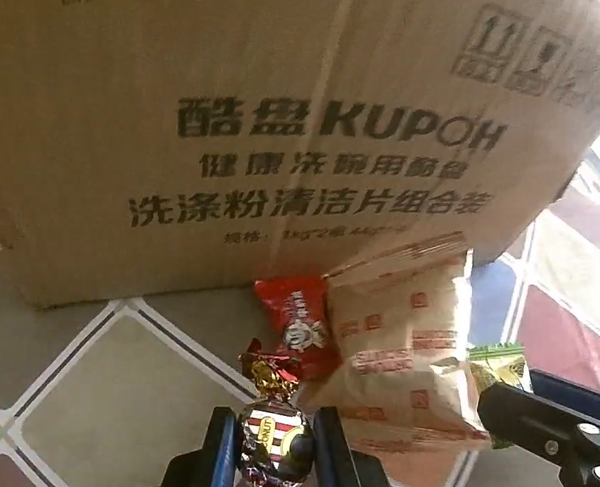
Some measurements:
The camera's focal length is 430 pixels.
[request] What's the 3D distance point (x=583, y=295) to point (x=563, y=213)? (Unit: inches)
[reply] Approx. 3.0 inches
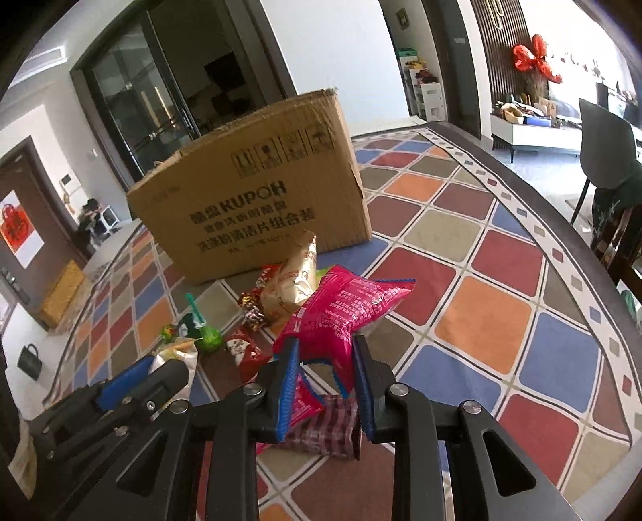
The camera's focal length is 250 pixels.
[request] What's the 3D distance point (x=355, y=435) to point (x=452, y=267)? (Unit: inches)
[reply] Approx. 6.3 inches
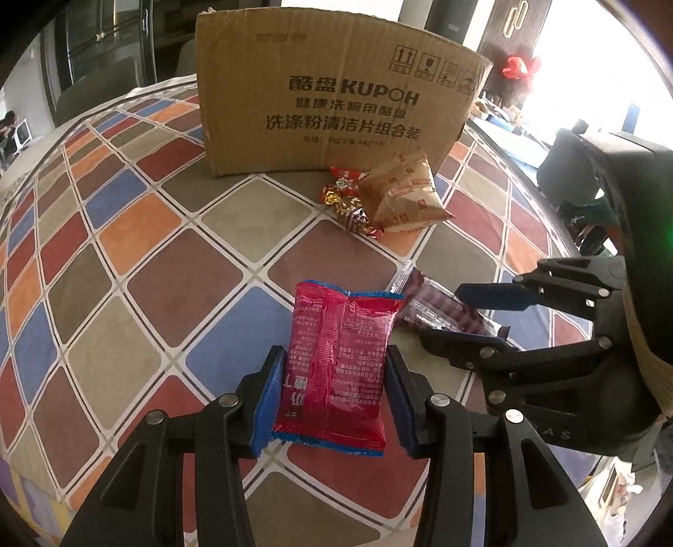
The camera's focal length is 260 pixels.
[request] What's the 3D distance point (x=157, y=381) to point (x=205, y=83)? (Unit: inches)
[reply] Approx. 7.6 inches
